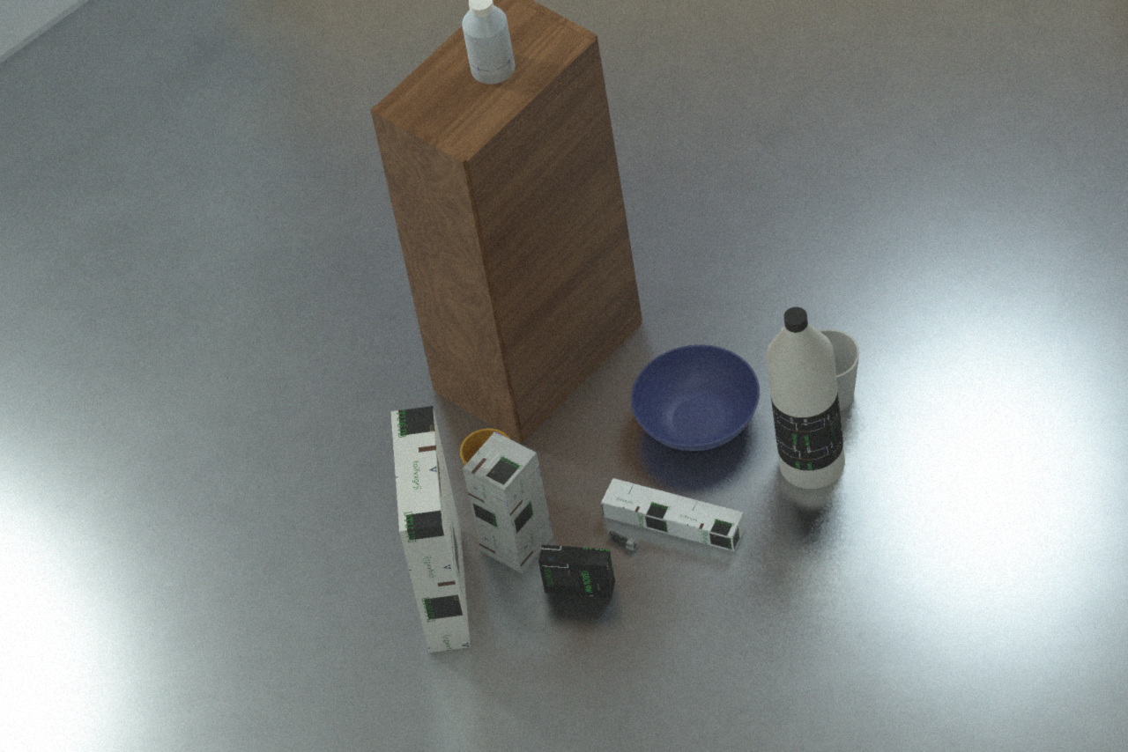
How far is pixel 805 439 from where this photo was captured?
218.83 inches

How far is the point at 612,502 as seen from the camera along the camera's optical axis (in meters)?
5.623

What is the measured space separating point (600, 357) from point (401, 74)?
0.644 m

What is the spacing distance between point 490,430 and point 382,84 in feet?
2.522

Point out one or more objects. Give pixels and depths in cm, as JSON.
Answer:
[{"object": "box", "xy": [576, 571], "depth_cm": 553.2}]

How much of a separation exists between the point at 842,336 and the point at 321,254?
791mm

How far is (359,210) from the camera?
19.835 ft

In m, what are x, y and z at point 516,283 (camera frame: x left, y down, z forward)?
(0.062, -0.121, 5.537)

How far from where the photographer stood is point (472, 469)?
18.016ft

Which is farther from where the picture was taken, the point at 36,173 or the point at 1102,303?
the point at 36,173

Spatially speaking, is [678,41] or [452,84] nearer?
[452,84]

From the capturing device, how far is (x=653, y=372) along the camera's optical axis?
5744 millimetres

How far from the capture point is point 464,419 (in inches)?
227.71

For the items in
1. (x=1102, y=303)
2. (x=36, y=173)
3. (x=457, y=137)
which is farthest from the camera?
(x=36, y=173)

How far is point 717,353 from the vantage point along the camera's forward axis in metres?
5.744

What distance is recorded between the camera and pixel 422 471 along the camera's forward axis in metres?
5.393

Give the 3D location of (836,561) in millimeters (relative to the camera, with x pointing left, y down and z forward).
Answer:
(-359, 244, 5562)

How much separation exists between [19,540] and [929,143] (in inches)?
54.98
